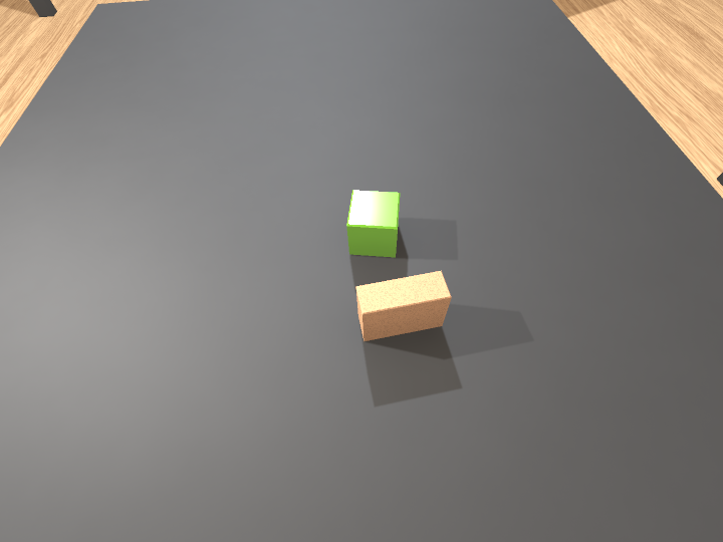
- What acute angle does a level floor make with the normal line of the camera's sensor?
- 56 degrees.
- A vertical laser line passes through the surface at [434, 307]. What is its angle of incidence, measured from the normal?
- 90 degrees.
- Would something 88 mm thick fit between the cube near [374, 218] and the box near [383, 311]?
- No.
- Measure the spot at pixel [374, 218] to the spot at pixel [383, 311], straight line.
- 95 mm.
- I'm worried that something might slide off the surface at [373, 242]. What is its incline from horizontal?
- 90 degrees.
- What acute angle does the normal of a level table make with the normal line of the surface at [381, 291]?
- 0 degrees.
